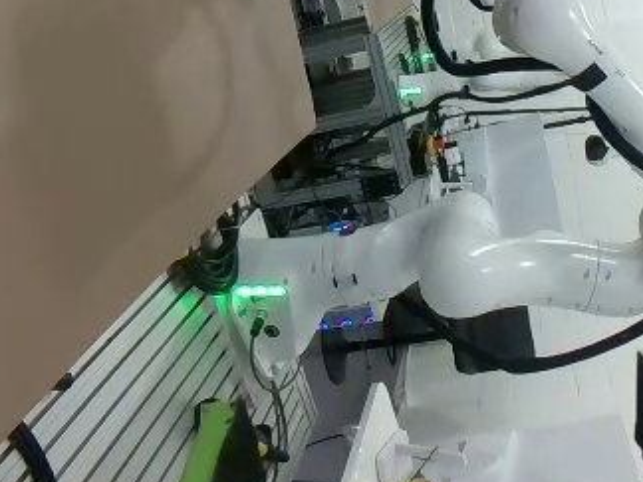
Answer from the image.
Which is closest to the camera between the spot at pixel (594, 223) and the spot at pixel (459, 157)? the spot at pixel (459, 157)
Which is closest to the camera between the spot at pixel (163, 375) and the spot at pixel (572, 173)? the spot at pixel (163, 375)
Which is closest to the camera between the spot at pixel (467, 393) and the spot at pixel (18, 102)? the spot at pixel (18, 102)
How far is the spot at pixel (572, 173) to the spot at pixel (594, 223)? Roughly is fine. 0.4 m
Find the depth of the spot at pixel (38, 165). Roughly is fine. 0.5 m
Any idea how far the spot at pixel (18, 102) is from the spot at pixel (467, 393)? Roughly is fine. 4.1 m
